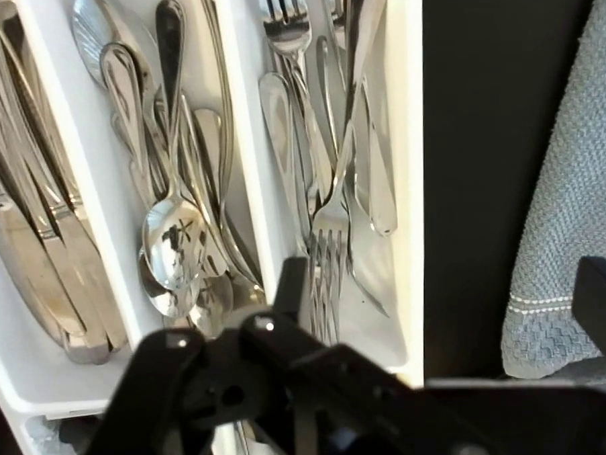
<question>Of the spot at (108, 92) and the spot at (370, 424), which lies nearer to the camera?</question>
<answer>I'd say the spot at (370, 424).</answer>
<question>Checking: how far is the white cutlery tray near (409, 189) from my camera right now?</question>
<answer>Its depth is about 293 millimeters.</answer>
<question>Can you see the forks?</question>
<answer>yes</answer>
